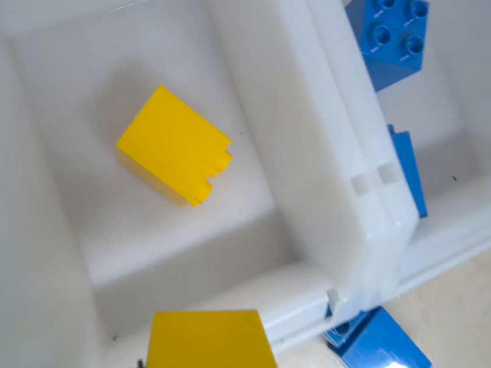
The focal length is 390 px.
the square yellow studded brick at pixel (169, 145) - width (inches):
1.5
